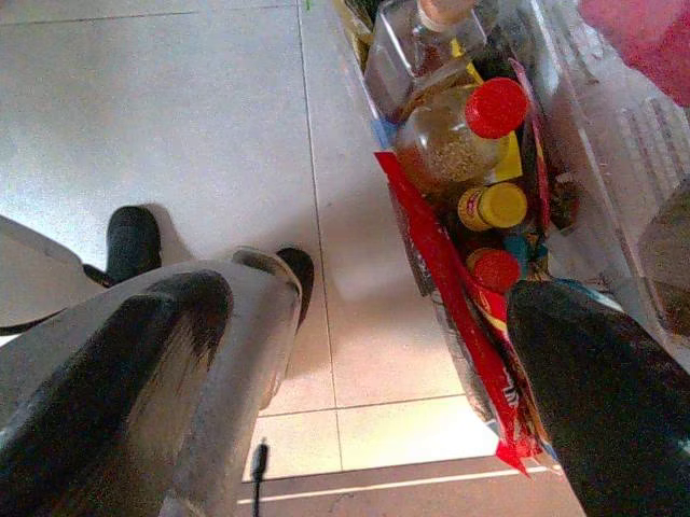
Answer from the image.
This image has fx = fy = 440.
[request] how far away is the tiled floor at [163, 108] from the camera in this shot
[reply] 624 mm
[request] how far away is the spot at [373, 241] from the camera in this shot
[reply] 645 mm
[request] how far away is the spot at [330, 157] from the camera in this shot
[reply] 632 mm
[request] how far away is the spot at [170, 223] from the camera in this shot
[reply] 640 mm
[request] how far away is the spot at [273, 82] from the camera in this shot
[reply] 622 mm
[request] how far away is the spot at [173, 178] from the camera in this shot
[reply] 633 mm
